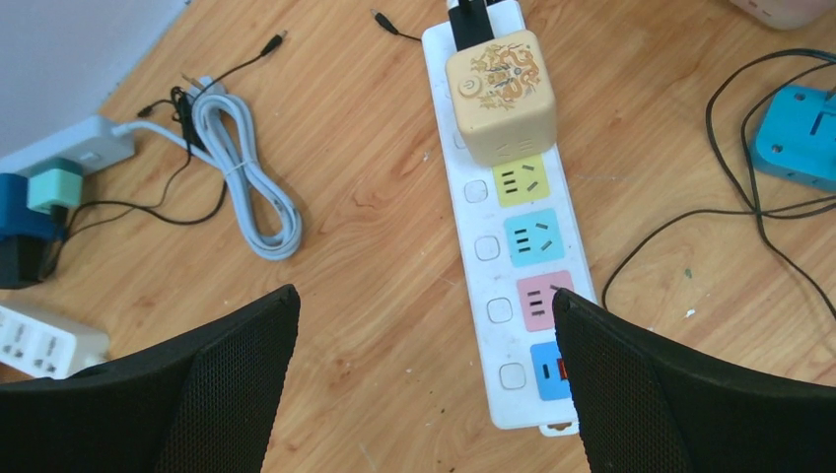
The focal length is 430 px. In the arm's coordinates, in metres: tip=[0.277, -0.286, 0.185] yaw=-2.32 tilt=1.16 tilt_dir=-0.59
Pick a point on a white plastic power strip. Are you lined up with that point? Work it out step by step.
White plastic power strip: at (523, 258)
Where the gripper would land, going straight down: (494, 322)
Error right in the image ≈ 0.021 m
Error up in the image ≈ 0.041 m
Image right, in the arm's axes = (cos(yaw), sin(yaw)) = (cos(-2.32), sin(-2.32)) = (-0.681, -0.732)
Image up, in the arm's axes = (-sin(yaw), cos(yaw)) = (0.732, -0.681)
Move = error right · image right + error up · image up = 0.021 · (-0.681, -0.732) + 0.041 · (0.732, -0.681) = (0.016, -0.043) m
Goal = tip + move = (0.277, -0.286) + (0.016, -0.043) = (0.293, -0.329) m
Length of the move = √(0.016² + (-0.043)²) = 0.046 m
Lined up (within 0.02 m)? 0.046 ≥ 0.02, so no
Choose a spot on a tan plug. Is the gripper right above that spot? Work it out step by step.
Tan plug: at (497, 76)
Where the gripper would land, going straight down: (494, 322)
Error right in the image ≈ 0.015 m
Error up in the image ≈ 0.135 m
Image right, in the arm's axes = (cos(yaw), sin(yaw)) = (cos(-2.32), sin(-2.32)) = (-0.681, -0.732)
Image up, in the arm's axes = (-sin(yaw), cos(yaw)) = (0.732, -0.681)
Move = error right · image right + error up · image up = 0.015 · (-0.681, -0.732) + 0.135 · (0.732, -0.681) = (0.089, -0.103) m
Goal = tip + move = (0.277, -0.286) + (0.089, -0.103) = (0.366, -0.389) m
Length of the move = √(0.089² + (-0.103)²) = 0.136 m
Lined up (within 0.02 m)? 0.136 ≥ 0.02, so no
